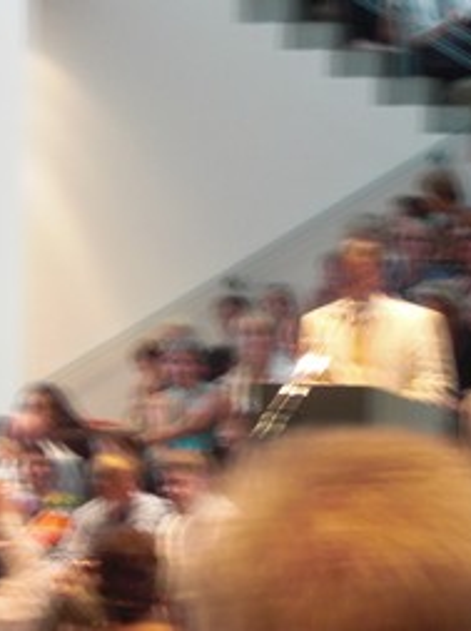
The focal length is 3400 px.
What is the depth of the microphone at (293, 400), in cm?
697.9
